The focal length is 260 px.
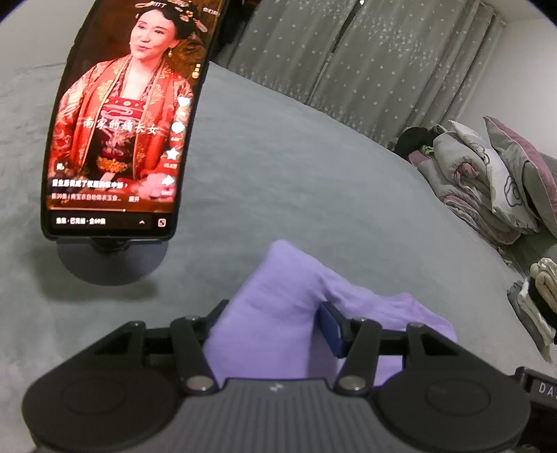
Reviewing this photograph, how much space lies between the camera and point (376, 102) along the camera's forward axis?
206.0cm

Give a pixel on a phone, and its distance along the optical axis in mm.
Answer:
(118, 121), 99 mm

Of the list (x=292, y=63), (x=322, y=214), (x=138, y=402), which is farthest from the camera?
(x=292, y=63)

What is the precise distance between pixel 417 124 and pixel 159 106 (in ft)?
8.706

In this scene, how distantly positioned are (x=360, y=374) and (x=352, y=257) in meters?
0.206

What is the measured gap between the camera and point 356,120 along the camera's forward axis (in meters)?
2.193

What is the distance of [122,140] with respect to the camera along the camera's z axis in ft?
0.337

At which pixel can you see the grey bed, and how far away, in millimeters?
[313, 174], 396 millimeters

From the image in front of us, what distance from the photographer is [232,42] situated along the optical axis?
6.418ft

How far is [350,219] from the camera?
32.7 cm

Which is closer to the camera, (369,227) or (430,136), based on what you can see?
(369,227)

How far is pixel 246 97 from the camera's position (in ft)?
2.358

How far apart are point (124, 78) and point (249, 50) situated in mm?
2615

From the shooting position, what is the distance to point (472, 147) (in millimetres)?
907

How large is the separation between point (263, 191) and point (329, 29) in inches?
96.61

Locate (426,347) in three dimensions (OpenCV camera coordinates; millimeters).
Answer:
(52, 36, 75)

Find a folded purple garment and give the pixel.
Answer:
(285, 272)

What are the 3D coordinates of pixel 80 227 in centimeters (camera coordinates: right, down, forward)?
(-9.5, -0.8, 10.0)

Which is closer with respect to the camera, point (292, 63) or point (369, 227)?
point (369, 227)

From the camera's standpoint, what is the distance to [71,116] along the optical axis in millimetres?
84
